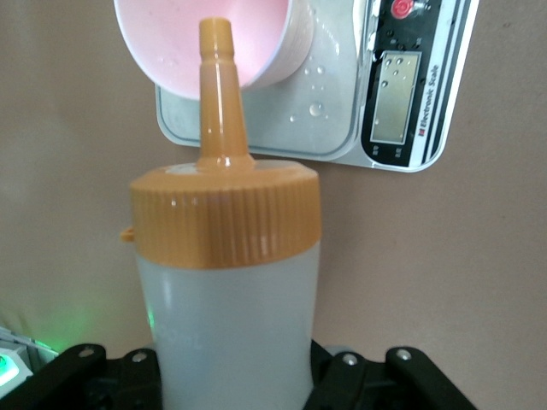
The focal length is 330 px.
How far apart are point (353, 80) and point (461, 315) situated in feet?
0.647

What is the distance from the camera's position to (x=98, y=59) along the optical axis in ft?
0.944

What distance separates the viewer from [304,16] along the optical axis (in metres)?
0.170

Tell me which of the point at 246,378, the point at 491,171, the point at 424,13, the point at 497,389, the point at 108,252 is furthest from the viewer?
the point at 108,252

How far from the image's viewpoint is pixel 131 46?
0.453ft

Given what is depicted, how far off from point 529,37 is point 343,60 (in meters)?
0.109

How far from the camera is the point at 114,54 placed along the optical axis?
28.1 cm

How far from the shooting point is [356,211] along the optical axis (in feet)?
0.842

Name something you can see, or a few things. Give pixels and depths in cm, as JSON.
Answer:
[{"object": "scale", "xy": [342, 129], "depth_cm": 20.7}, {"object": "orange cap", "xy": [224, 215], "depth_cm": 7.4}, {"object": "sauce bottle", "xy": [228, 333], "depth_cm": 7.9}, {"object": "pink cup", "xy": [175, 38], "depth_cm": 16.0}]

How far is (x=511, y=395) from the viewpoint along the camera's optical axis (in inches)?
10.34

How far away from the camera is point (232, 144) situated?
11.5cm

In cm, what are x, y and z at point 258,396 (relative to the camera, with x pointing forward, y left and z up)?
(8.3, 0.4, -4.8)

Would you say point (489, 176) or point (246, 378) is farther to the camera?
point (489, 176)

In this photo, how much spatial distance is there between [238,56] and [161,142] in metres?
0.138

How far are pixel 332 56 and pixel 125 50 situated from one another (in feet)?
0.608

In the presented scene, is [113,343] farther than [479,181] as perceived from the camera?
Yes

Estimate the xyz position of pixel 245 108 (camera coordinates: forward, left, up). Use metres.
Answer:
(0.222, 0.020, 0.066)

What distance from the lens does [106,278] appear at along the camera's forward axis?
1.226ft
